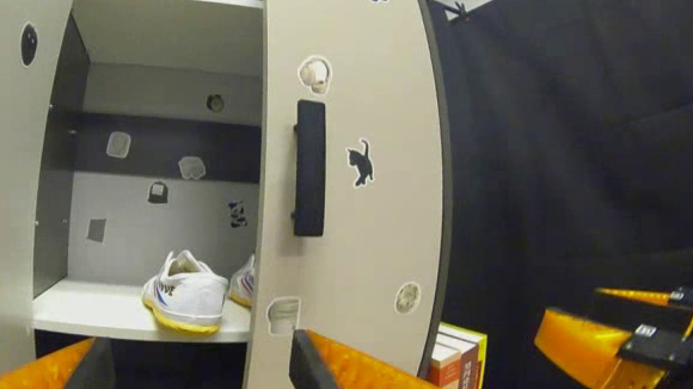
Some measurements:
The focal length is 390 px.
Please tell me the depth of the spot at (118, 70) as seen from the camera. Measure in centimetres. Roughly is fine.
55 cm
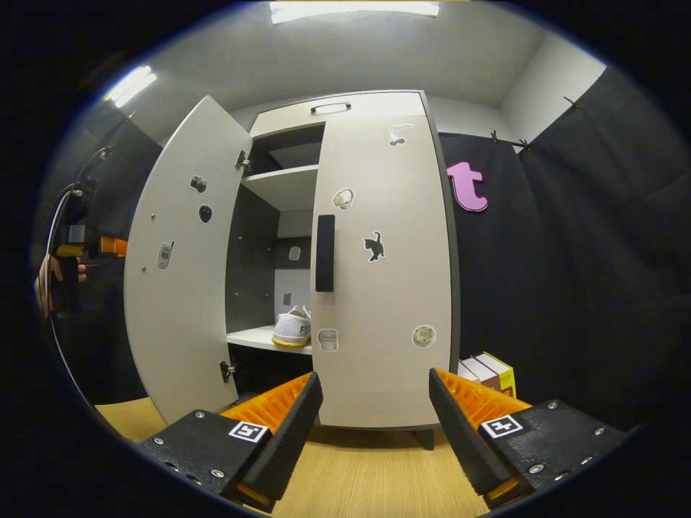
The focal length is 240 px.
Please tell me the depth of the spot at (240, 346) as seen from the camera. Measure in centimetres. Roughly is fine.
54 cm
